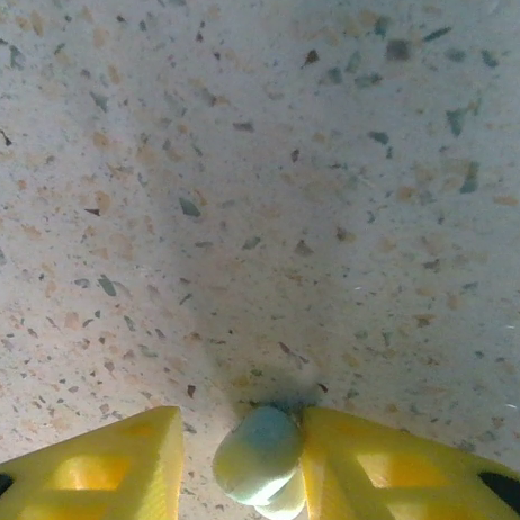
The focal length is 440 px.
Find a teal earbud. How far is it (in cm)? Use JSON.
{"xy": [259, 454], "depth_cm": 8.3}
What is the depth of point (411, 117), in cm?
6.3
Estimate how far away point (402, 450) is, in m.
0.070
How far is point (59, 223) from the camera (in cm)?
8.8
